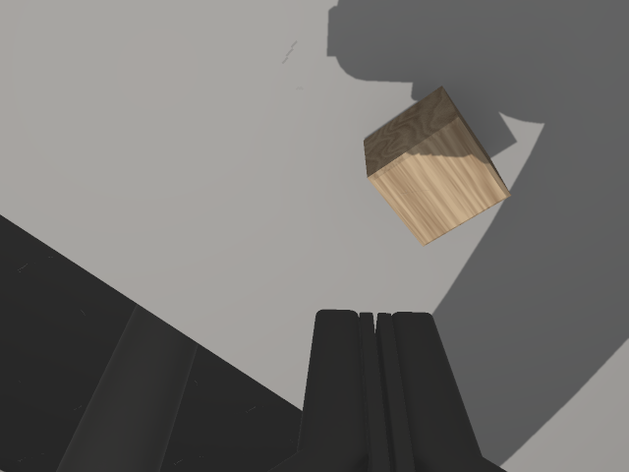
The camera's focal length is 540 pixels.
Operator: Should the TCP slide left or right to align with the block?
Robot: Right
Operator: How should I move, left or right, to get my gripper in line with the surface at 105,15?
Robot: Left
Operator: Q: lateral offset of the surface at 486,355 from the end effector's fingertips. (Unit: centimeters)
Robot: Right: 6.0 centimetres
